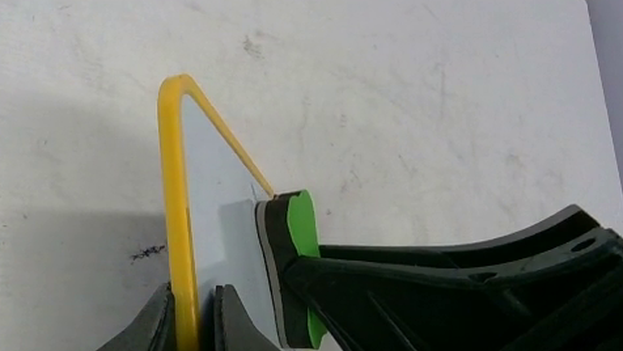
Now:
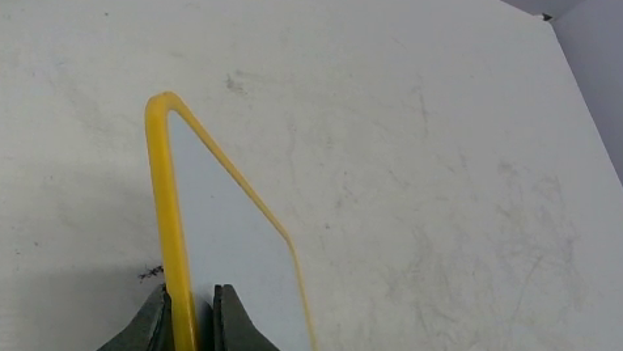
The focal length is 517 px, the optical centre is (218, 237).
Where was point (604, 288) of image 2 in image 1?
hidden
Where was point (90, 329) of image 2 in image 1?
[76, 311]
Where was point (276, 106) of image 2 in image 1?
[293, 75]
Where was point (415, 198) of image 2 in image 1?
[420, 186]
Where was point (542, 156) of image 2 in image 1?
[551, 149]
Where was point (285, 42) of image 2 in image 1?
[312, 1]
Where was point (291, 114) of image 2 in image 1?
[307, 85]
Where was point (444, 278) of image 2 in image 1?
hidden
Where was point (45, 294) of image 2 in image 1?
[31, 272]
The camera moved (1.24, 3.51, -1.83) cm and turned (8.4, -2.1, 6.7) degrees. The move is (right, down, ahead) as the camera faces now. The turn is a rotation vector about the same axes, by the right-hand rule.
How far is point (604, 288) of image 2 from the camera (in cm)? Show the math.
Same point in image 1: hidden, so can't triangulate
Depth ≈ 57.1 cm
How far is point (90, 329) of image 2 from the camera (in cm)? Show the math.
Same point in image 1: (76, 311)
Lens distortion: small
With the camera's turn undone = (76, 311) rotated by (-8.4, 2.1, -6.7) degrees = (106, 405)
Shift in y = 405 − 329 = 76 px
Pixels from centre = 405 − 237 = 168 px
Depth = (focal length × move down − pixels from centre × move ahead) / shift = (517 × 3.51 − 168 × (-1.83)) / 76 = (1814.67 − (-307.44)) / 76 = 2122.11 / 76 = 27.9 cm
